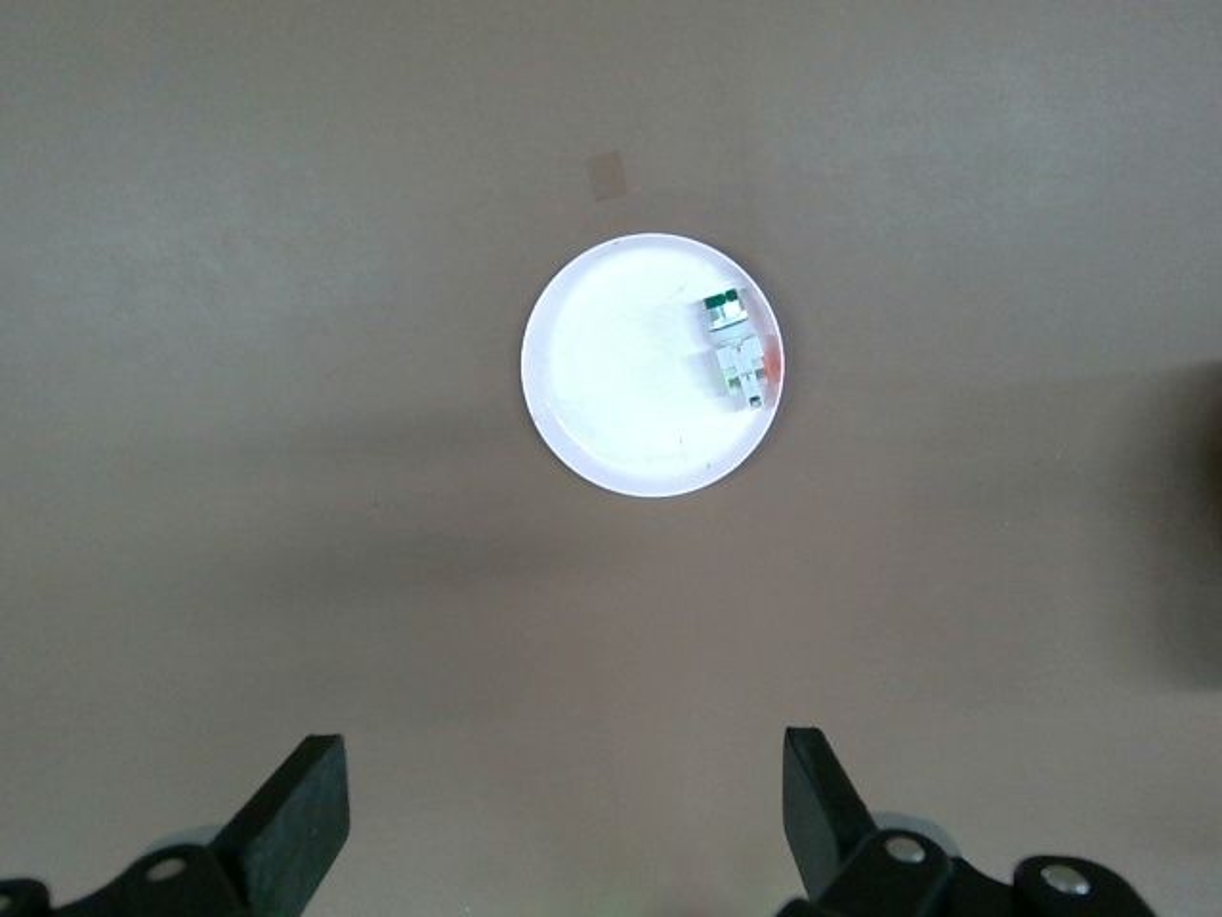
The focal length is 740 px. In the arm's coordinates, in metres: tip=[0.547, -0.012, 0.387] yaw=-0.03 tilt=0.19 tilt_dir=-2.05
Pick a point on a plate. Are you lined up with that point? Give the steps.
Plate: pixel (631, 402)
Where the gripper would land: (646, 414)
Error right in the image ≈ -0.011 m
Error up in the image ≈ 0.009 m
Image right, in the arm's axes = (cos(yaw), sin(yaw)) = (cos(-0.03), sin(-0.03)) = (1.000, -0.030)
Image up, in the arm's axes = (-sin(yaw), cos(yaw)) = (0.030, 1.000)
Move = error right × image right + error up × image up = -0.011 × (1.000, -0.030) + 0.009 × (0.030, 1.000) = (-0.011, 0.009) m
Goal = tip + move = (0.547, -0.012) + (-0.011, 0.009) = (0.536, -0.003) m
Length of the move = √((-0.011)² + 0.009²) = 0.014 m
Lined up (within 0.02 m)? 0.014 < 0.02, so yes
